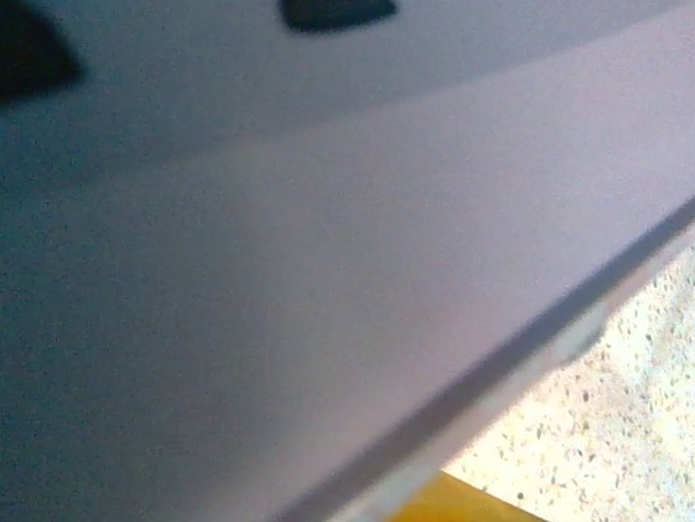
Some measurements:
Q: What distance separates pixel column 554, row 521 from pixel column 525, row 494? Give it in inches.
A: 0.8 inches
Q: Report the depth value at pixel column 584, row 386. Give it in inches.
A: 8.1 inches
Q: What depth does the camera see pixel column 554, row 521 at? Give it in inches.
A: 7.5 inches
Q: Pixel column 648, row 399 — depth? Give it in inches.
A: 9.2 inches
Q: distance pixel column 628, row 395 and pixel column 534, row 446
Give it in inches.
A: 2.4 inches
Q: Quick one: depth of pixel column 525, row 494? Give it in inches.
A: 7.1 inches
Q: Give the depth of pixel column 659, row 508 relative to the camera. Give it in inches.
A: 9.2 inches
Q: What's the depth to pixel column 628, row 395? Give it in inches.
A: 8.8 inches
